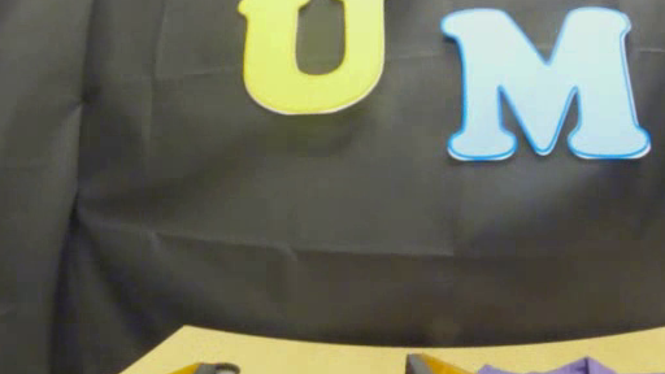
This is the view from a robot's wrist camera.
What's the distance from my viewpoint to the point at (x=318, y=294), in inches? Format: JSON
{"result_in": 32.6}
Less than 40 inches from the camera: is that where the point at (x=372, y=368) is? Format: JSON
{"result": true}
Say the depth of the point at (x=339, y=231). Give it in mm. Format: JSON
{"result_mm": 820}
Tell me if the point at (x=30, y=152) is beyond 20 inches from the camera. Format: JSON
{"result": true}
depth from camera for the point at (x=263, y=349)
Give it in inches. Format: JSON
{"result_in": 28.1}
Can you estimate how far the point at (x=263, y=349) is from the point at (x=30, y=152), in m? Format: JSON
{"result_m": 0.763}
